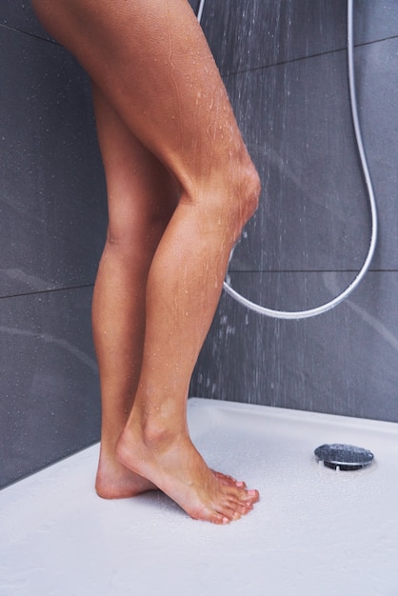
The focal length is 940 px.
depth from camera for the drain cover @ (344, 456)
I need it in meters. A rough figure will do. 1.82 m
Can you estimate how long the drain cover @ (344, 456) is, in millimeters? 113 mm
